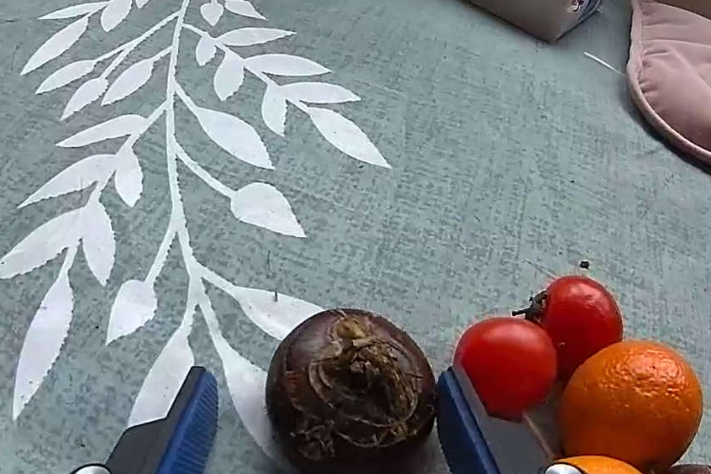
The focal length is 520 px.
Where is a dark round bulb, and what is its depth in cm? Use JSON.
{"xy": [350, 399], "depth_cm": 10.5}
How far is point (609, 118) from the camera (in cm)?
23.1
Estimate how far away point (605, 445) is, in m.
0.106
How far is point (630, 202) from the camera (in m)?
0.195
